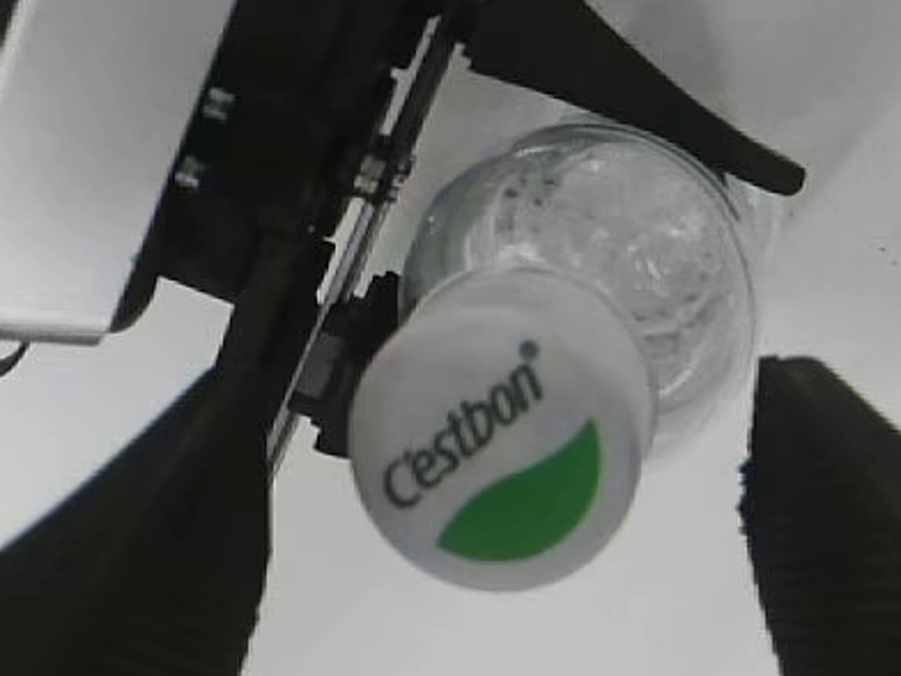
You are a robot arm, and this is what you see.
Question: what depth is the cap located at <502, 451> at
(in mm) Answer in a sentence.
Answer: The camera is 105 millimetres from the cap located at <502, 451>.

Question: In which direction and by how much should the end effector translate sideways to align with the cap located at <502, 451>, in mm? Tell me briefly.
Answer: Probably 1 millimetre left.

